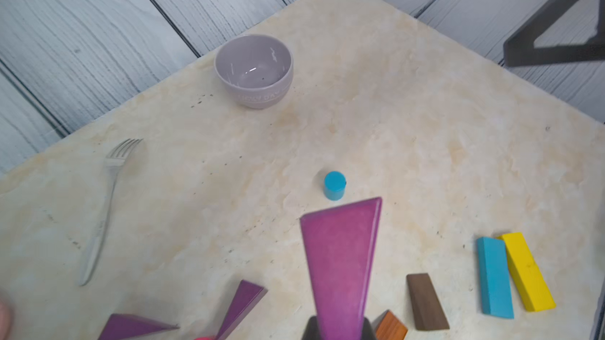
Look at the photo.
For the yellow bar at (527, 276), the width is 3.6 centimetres.
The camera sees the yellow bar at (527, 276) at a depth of 30.3 centimetres.
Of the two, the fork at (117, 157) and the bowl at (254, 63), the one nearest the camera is the fork.
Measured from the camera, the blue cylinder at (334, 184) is 31.6 centimetres away.
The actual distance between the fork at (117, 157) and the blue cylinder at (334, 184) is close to 29.5 centimetres.
